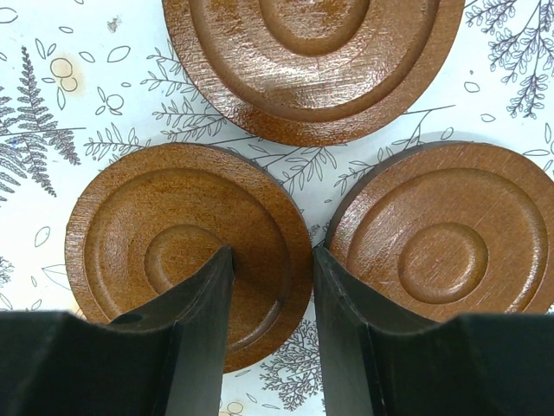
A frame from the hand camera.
1. Find the depth of the coaster at x=131, y=225. In meters, please. Format: JSON
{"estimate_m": 0.147}
2. Say which is more distant from the camera: the spot at pixel x=293, y=17 or the spot at pixel x=151, y=269. Format: JSON
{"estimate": "spot at pixel x=151, y=269"}
3. depth from camera for the spot at pixel x=262, y=332
In meters, please. Format: JSON
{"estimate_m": 0.157}
4. What's the distance from my viewpoint to the spot at pixel x=381, y=76? In meters, please. Format: JSON
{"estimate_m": 0.130}
